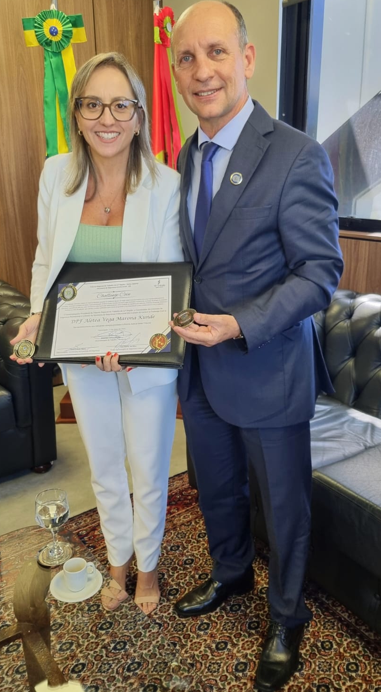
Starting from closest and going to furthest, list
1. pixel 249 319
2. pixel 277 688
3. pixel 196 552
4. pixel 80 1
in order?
1. pixel 249 319
2. pixel 277 688
3. pixel 196 552
4. pixel 80 1

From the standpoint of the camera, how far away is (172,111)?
296 centimetres

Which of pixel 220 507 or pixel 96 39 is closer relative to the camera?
pixel 220 507

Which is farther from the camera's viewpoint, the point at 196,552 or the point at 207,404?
the point at 196,552

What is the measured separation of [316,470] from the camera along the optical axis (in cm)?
169

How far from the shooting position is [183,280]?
1.40 meters

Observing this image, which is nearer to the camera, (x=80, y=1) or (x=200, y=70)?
(x=200, y=70)

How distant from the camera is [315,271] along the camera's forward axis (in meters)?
1.25

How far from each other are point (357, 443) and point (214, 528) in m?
0.55

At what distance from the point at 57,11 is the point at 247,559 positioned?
2539 millimetres

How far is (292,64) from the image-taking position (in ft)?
9.84

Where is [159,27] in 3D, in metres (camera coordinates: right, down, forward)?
(-0.15, -1.60, 2.81)

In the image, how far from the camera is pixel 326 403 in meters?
2.16

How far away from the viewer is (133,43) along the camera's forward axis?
3518 millimetres

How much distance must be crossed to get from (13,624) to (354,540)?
892mm

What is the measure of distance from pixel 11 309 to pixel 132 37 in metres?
2.05

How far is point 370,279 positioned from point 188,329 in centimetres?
152

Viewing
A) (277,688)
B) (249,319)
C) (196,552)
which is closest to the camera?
(249,319)

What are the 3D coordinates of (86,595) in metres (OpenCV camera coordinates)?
(-0.25, 0.59, 1.34)

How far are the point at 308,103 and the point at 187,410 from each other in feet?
7.09

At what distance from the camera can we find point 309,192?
4.08 ft

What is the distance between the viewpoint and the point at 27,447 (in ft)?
8.32

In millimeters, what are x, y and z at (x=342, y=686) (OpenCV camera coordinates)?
(398, 892, 1485)
